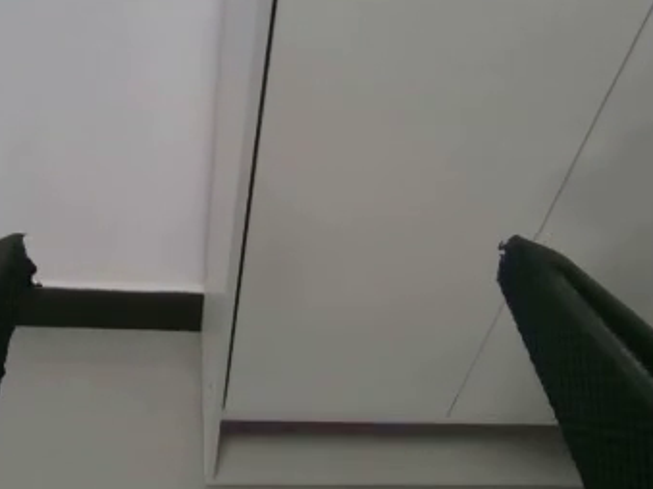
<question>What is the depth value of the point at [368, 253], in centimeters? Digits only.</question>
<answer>45.4</answer>
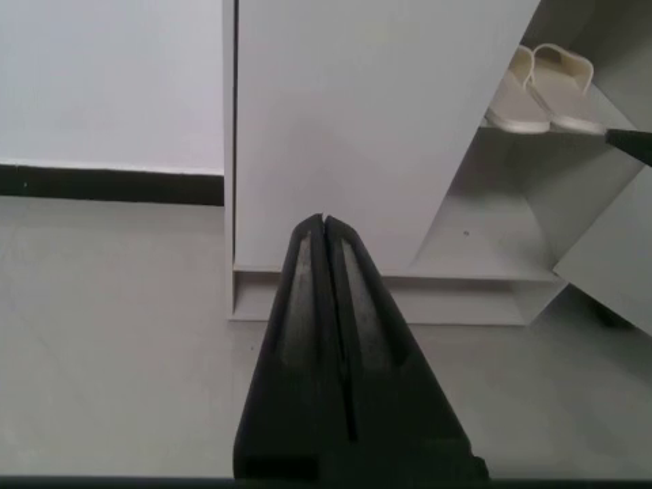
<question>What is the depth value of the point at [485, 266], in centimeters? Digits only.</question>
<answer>55.8</answer>
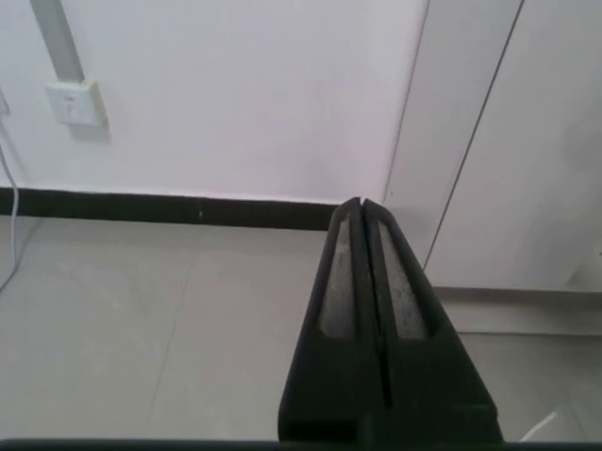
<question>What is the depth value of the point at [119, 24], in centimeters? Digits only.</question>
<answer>53.8</answer>
